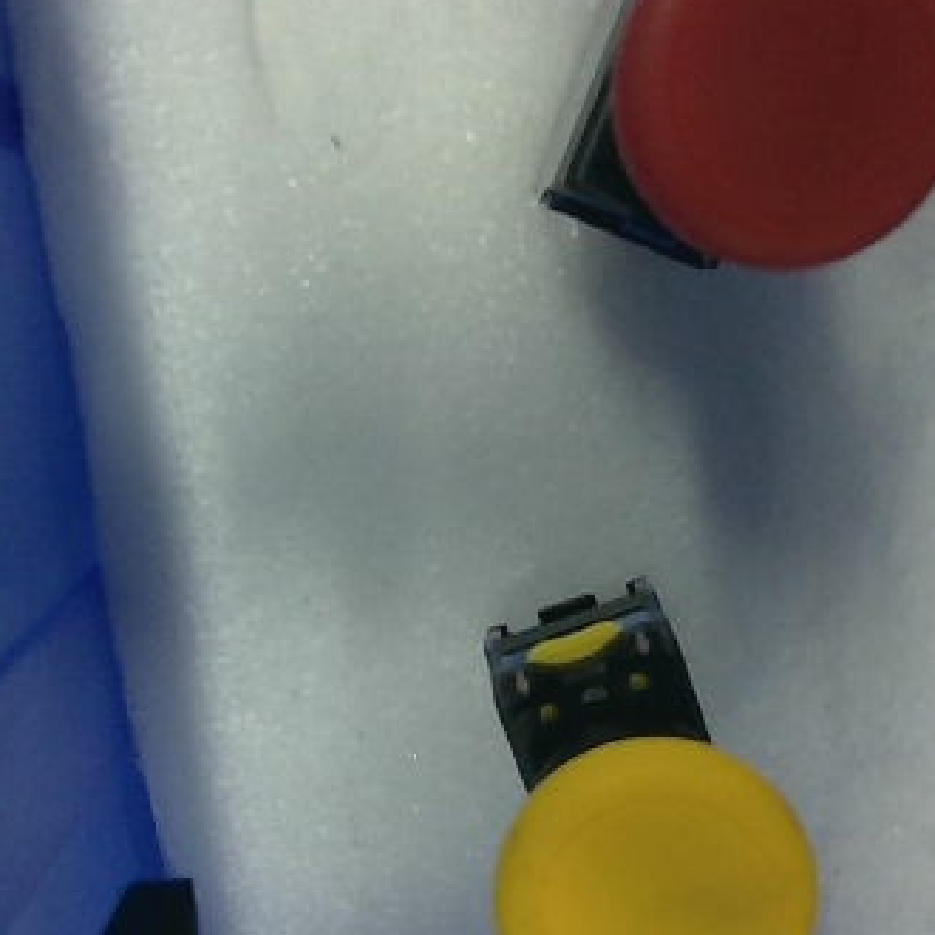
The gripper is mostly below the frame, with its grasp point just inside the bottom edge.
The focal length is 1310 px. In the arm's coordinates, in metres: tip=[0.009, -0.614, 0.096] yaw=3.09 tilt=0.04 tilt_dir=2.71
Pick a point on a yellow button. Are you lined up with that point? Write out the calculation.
Yellow button: pixel (658, 891)
Going straight down, the gripper lands at: (577, 912)
Gap right in the picture ≈ 0.009 m
Gap up in the picture ≈ 0.006 m
Picture right, in the arm's axes = (cos(yaw), sin(yaw)) = (cos(3.09), sin(3.09)) = (-0.999, 0.052)
Picture up, in the arm's axes = (-sin(yaw), cos(yaw)) = (-0.052, -0.999)
Move = gap right × picture right + gap up × picture up = 0.009 × (-0.999, 0.052) + 0.006 × (-0.052, -0.999) = (-0.009, -0.006) m
Goal = tip + move = (0.009, -0.614) + (-0.009, -0.006) = (0.000, -0.620) m
Distance to move = √((-0.009)² + (-0.006)²) = 0.011 m
Lined up (within 0.02 m)? 0.011 < 0.02, so yes
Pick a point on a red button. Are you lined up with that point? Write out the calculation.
Red button: pixel (797, 83)
Going straight down, the gripper lands at: (577, 912)
Gap right in the picture ≈ 0.023 m
Gap up in the picture ≈ 0.096 m
Picture right, in the arm's axes = (cos(yaw), sin(yaw)) = (cos(3.09), sin(3.09)) = (-0.999, 0.052)
Picture up, in the arm's axes = (-sin(yaw), cos(yaw)) = (-0.052, -0.999)
Move = gap right × picture right + gap up × picture up = 0.023 × (-0.999, 0.052) + 0.096 × (-0.052, -0.999) = (-0.028, -0.095) m
Goal = tip + move = (0.009, -0.614) + (-0.028, -0.095) = (-0.019, -0.709) m
Distance to move = √((-0.028)² + (-0.095)²) = 0.099 m
Lined up (within 0.02 m)? 0.099 ≥ 0.02, so no
